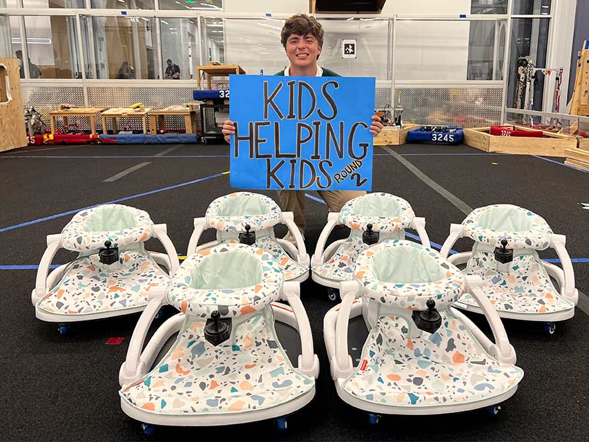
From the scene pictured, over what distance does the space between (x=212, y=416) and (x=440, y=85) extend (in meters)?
8.96

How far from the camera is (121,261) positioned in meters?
2.43

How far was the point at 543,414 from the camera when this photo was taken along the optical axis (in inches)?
63.5

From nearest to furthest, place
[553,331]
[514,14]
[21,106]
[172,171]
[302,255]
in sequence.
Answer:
[553,331] → [302,255] → [172,171] → [21,106] → [514,14]

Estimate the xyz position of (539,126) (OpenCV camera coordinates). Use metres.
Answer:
(3.92, -1.51, 8.13)

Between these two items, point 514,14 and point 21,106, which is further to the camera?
point 514,14

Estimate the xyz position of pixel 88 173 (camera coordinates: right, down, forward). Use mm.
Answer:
(-2391, -556, 6008)

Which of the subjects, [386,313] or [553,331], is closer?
[386,313]

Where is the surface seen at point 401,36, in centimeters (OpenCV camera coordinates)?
(202, -348, 963)

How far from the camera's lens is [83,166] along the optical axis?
21.1 feet

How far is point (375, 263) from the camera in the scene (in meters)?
1.85

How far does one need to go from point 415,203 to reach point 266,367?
9.71 ft

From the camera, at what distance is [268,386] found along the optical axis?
1564mm

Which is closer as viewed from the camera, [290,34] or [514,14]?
[290,34]

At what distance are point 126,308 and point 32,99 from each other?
8915 mm

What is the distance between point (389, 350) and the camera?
172cm

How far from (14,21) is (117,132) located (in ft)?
10.1

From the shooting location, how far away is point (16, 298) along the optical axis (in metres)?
2.55

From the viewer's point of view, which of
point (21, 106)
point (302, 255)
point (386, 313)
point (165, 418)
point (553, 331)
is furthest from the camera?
point (21, 106)

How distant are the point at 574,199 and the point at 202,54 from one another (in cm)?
711

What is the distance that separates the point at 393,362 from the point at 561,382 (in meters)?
0.63

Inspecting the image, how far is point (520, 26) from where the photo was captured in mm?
10020

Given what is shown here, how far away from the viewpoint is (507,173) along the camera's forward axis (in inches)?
226
